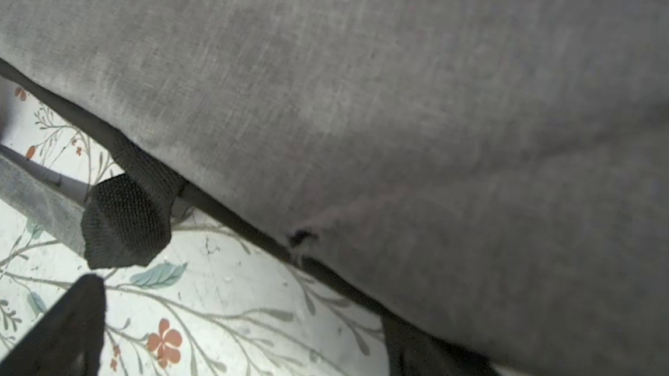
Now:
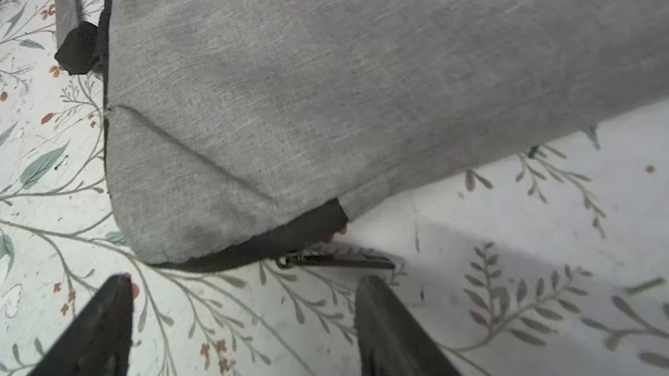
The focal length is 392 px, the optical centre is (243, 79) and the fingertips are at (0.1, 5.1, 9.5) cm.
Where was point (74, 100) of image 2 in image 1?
[51, 125]
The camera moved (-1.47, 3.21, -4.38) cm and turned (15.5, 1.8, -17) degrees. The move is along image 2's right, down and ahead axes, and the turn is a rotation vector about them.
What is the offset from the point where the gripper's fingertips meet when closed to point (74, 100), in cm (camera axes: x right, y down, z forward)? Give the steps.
In image 1: (51, 125)
Lens distortion: small
With the camera's turn undone = (51, 125) rotated by (-15.5, -1.8, 17) degrees = (4, 172)
Shift in y = 172 - 100 = 72 px
Pixels from centre = 172 - 79 = 93 px
Depth = (focal length * move down - pixels from centre * move ahead) / shift = (392 * 3.21 - 93 * (-4.38)) / 72 = (1258.32 - (-407.34)) / 72 = 1665.66 / 72 = 23.1 cm
Right of the camera = (x - centre x) * depth / focal length = (74 - 243) * 23.1 / 392 = -10.0 cm
Down from the camera = (y - centre y) * depth / focal length = (100 - 79) * 23.1 / 392 = 1.2 cm
Offset = (right, down, depth) - fingertips = (-10.0, 1.2, 23.1) - (0.1, 5.1, 9.5) = (-10.1, -3.9, 13.6) cm
Between the fingers? no
